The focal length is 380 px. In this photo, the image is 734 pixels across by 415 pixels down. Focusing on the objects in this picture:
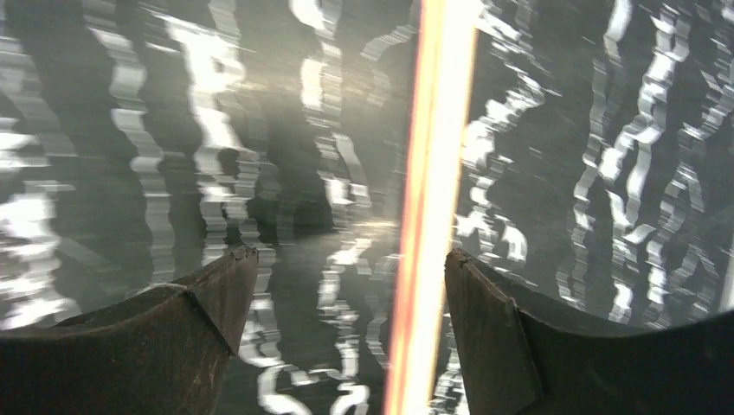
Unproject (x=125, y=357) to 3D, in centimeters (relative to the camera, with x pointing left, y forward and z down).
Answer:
(4.4, 6.8, 2.7)

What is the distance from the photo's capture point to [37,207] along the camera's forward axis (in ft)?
0.592

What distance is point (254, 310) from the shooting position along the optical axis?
0.719ft

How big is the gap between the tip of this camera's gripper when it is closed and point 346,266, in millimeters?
80

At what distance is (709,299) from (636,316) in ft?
0.256

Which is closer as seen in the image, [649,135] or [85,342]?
[85,342]

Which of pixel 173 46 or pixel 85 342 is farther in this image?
pixel 173 46

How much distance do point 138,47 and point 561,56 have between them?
0.239 meters

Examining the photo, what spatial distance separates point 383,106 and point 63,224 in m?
0.176

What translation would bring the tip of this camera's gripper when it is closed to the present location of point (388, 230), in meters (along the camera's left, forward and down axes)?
(-0.020, 0.080, -0.006)

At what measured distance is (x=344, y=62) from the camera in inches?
7.96

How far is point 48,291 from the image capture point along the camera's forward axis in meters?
0.189

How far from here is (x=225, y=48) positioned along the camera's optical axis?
186 millimetres

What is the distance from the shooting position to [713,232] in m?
0.302

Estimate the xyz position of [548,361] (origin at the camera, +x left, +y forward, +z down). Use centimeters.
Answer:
(-3.2, 6.7, 2.7)

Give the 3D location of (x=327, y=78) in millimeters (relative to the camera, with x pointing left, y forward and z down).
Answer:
(22, 202, -72)

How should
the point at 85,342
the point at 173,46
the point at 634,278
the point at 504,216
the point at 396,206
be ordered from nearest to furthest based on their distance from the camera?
the point at 85,342 < the point at 173,46 < the point at 396,206 < the point at 504,216 < the point at 634,278

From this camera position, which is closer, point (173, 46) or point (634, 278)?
point (173, 46)

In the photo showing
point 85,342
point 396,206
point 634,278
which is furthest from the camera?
point 634,278

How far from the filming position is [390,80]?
0.211 meters

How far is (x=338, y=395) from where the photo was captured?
246 millimetres

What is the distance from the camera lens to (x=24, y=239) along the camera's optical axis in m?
0.182

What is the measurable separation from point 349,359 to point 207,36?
20.2cm

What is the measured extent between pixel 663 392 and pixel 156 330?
8.7 centimetres

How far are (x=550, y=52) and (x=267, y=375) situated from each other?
26.7 centimetres

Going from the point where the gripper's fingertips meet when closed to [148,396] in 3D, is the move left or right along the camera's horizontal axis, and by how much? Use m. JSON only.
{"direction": "left", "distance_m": 0.037}

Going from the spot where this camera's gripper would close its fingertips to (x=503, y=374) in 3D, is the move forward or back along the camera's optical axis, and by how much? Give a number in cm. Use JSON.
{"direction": "back", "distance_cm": 6.2}
